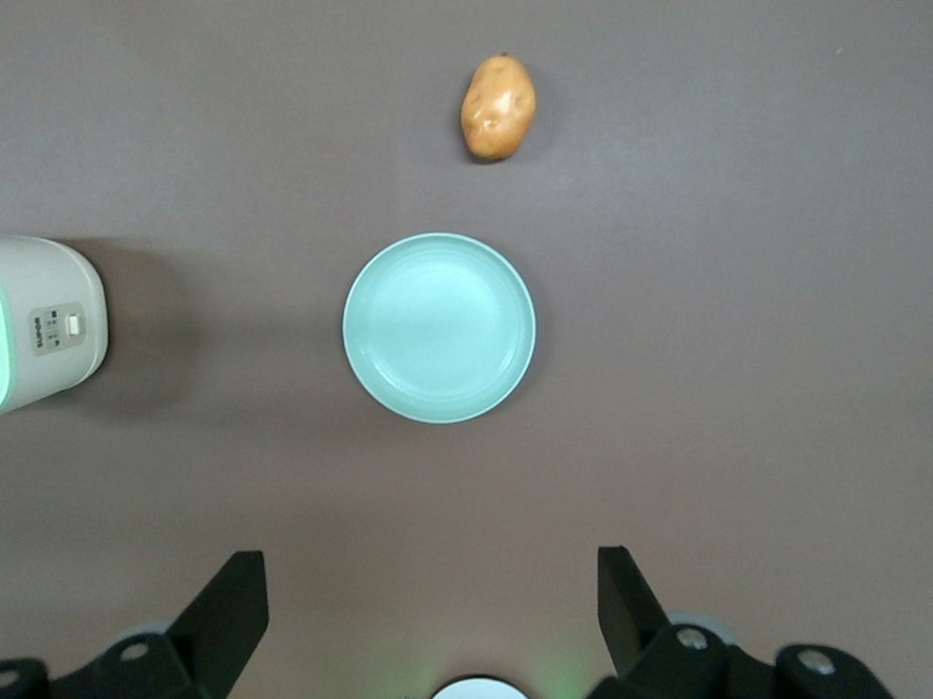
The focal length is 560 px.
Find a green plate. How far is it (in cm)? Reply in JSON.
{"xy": [439, 313], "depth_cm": 59.1}
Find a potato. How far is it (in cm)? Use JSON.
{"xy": [500, 102], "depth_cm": 50.6}
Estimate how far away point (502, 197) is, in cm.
57.5
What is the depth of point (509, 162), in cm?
56.8
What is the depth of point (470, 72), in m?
0.552
